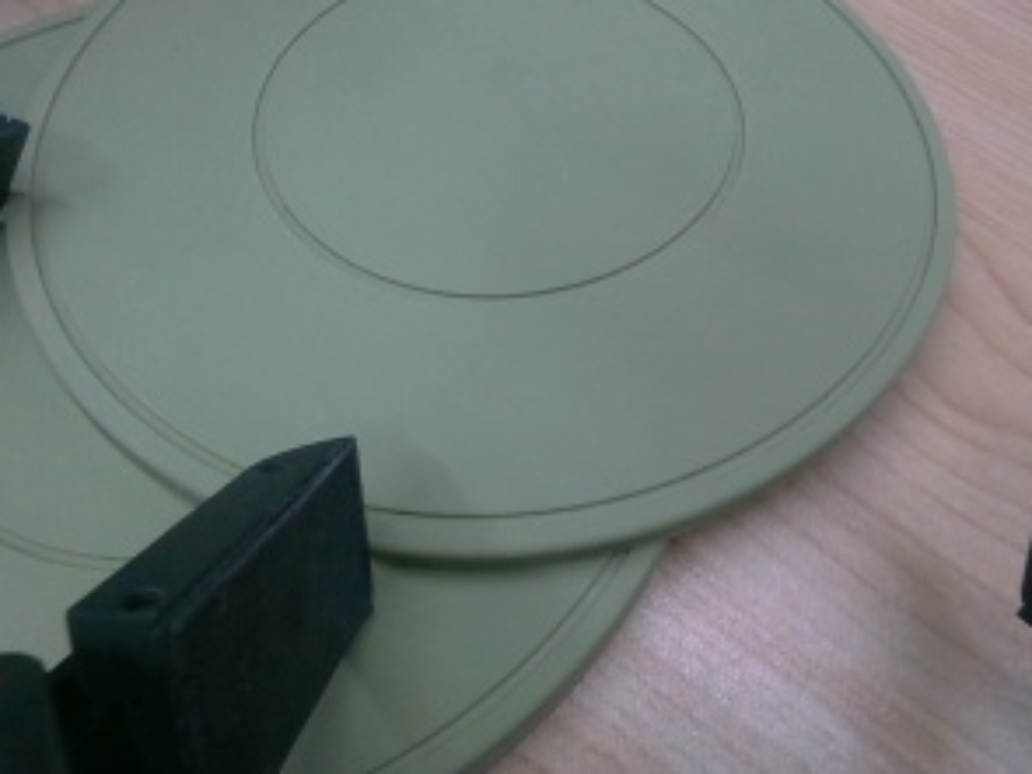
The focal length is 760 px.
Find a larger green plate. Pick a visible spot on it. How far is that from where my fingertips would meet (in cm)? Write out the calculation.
Where the fingertips would meet: at (691, 464), depth ≈ 11.2 cm
Larger green plate: at (522, 236), depth ≈ 10.8 cm
Ahead = object depth − fingertip depth = 10.8 − 11.2 = -0.4 cm
Right of the fingertips ≈ -2.4 cm
Down from the fingertips ≈ -3.3 cm
Straight-line distance = √(ahead² + right² + down²) = √((-0.4)² + (-2.4)² + (-3.3)²) = 4.1 cm
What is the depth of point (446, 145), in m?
0.117
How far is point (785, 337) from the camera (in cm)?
12.0
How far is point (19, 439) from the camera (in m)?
0.093
